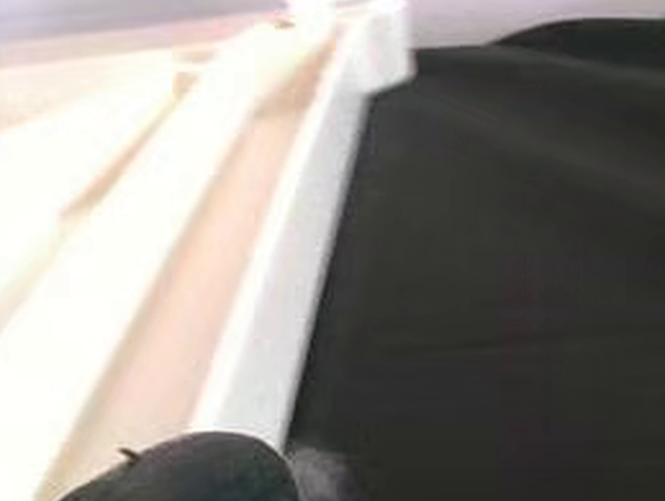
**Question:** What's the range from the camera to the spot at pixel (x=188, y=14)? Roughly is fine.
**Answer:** 54 cm

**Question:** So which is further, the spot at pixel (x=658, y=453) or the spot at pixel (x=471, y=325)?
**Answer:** The spot at pixel (x=471, y=325)

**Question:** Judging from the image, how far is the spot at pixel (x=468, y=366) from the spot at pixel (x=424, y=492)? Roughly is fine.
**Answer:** 6 cm

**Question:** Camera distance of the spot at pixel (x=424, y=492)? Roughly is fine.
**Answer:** 23 cm

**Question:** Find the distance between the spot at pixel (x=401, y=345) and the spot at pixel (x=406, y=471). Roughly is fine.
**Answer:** 7 cm

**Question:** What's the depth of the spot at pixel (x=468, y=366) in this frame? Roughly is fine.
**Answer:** 29 cm

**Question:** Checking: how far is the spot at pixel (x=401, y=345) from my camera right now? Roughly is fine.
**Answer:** 30 cm

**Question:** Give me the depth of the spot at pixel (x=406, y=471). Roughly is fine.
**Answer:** 24 cm

